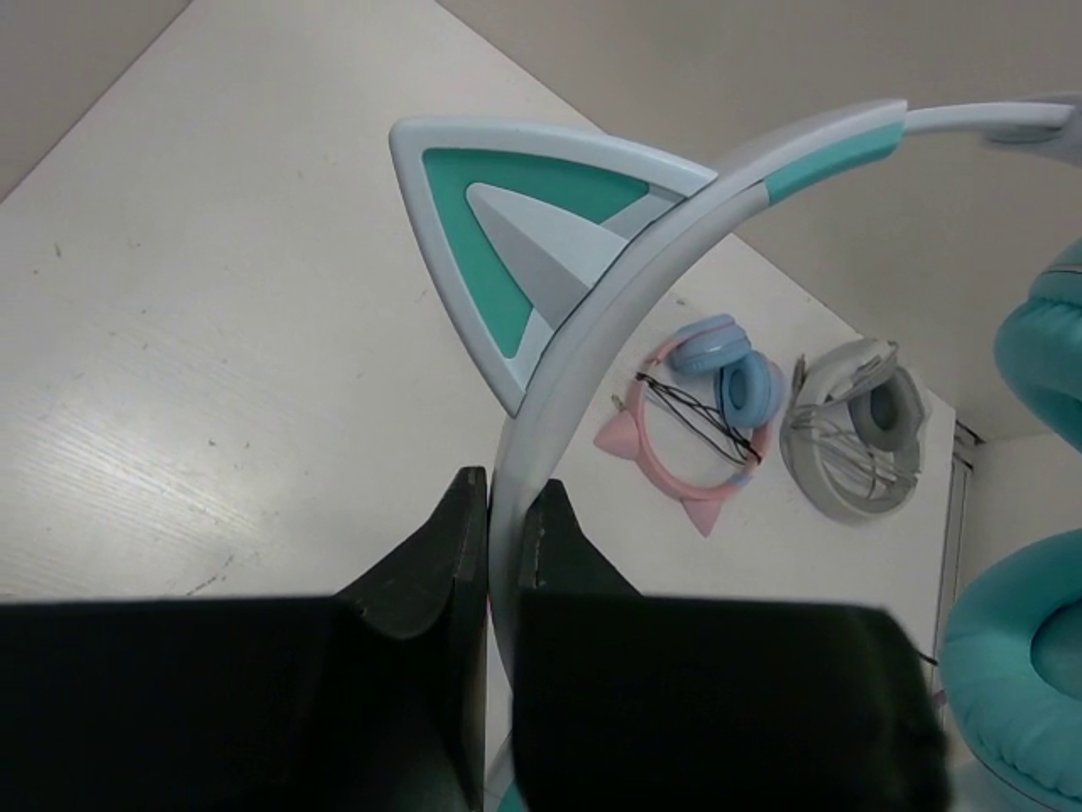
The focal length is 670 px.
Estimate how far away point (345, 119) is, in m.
0.635
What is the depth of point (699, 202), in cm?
10.8
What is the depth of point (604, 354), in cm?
11.7
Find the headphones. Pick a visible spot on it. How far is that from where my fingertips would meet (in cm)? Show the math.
Where the fingertips would meet: at (513, 486), depth ≈ 14.9 cm
Headphones: at (712, 345), depth ≈ 70.1 cm
Forward = object depth − fingertip depth = 70.1 − 14.9 = 55.2 cm
Right of the fingertips ≈ 18.7 cm
Down from the fingertips ≈ -8.7 cm
Distance = √(forward² + right² + down²) = √(55.2² + 18.7² + (-8.7)²) = 58.9 cm
